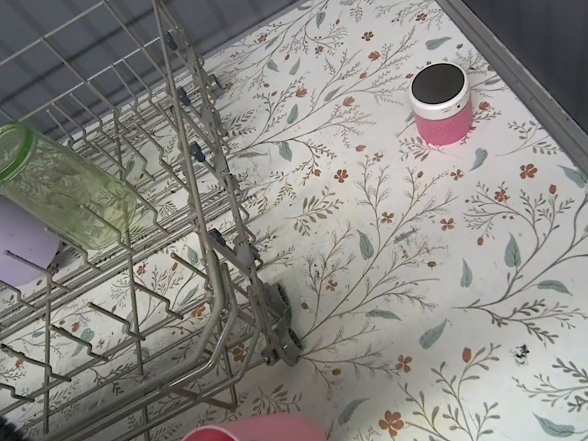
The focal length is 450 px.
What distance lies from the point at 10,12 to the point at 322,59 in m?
0.426

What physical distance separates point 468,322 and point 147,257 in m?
0.383

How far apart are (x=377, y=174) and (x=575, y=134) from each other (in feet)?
0.710

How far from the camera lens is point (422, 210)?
0.445 meters

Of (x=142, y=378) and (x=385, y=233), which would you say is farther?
(x=142, y=378)

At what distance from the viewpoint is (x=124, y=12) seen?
686 mm

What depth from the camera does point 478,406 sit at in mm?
346

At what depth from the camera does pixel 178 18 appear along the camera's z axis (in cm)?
70.8

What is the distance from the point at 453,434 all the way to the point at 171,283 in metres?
0.339

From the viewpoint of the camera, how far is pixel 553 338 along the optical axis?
343 mm

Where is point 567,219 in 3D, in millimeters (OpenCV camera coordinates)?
(248, -1, 379)

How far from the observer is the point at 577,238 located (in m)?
0.369

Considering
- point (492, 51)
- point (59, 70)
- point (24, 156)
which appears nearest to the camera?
point (24, 156)

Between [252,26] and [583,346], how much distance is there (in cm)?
64.2

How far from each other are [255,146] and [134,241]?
0.189 meters

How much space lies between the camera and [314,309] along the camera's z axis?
44.6 centimetres

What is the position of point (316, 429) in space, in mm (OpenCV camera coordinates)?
(20, 159, 369)

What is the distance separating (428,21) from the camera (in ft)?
1.853

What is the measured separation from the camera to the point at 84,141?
73.2cm

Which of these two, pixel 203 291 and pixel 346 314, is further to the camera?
pixel 203 291

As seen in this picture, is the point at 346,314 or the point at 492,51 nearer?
the point at 346,314

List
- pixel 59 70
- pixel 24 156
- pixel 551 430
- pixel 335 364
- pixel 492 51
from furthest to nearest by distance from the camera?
pixel 59 70
pixel 492 51
pixel 24 156
pixel 335 364
pixel 551 430

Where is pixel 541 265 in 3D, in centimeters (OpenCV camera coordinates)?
(21.8, 3.7, 37.1)
